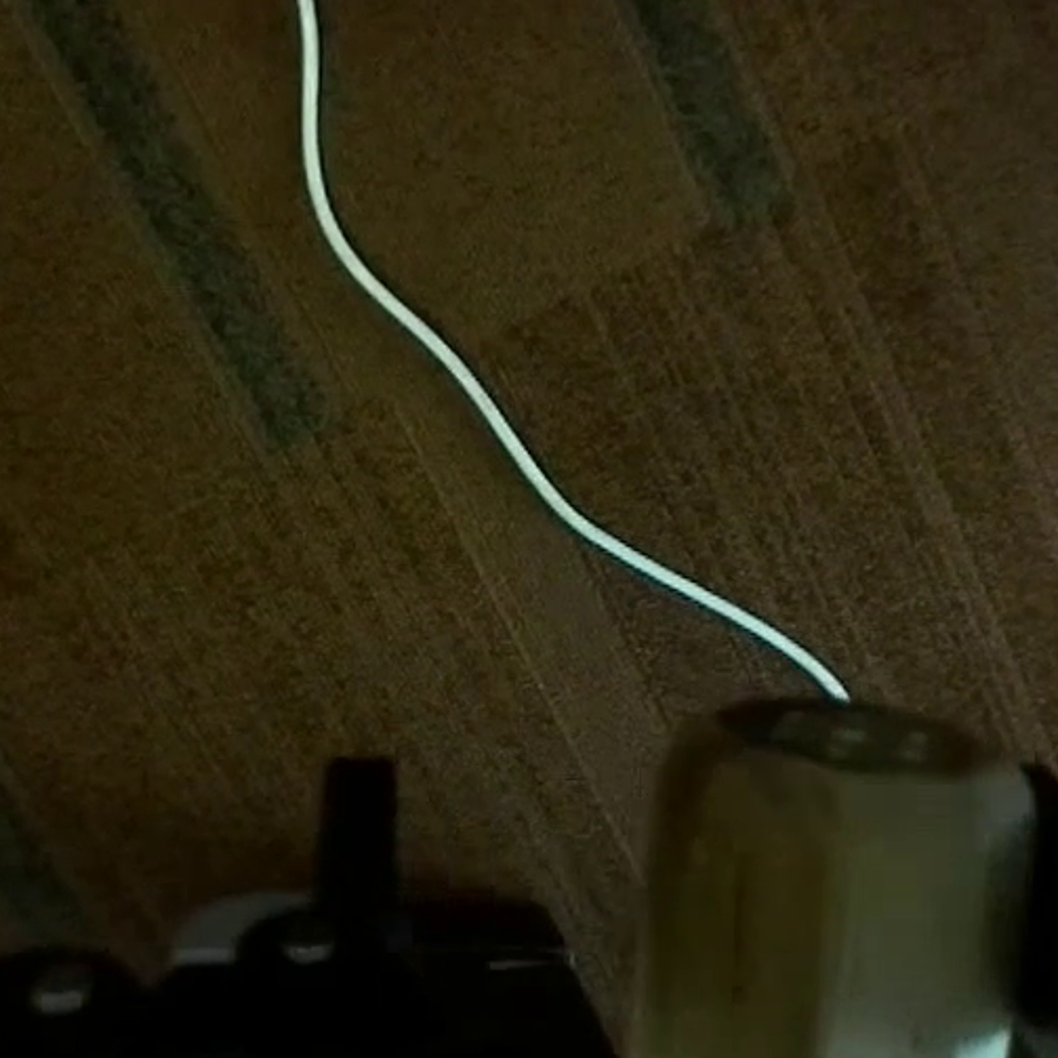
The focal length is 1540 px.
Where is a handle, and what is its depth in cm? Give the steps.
Pixel: (819, 960)
Edges: (642, 932), (1012, 971)
Apparent size = √((1012 - 642)² + (971 - 932)²) = 372 px
Physical size ≈ 3.5 cm
Depth = focal length · physical size / apparent size = 1540 · 3.5 / 372 = 14.5 cm
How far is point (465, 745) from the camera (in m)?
1.03
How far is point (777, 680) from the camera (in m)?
1.05
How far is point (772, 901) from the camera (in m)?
0.14
